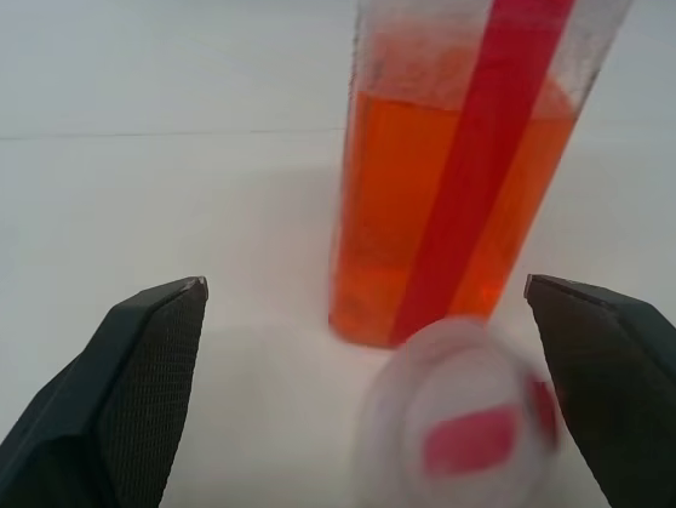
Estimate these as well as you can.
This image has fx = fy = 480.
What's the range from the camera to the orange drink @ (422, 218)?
102 mm

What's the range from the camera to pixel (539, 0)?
77 mm

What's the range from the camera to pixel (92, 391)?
61 mm

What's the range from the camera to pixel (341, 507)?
93 mm

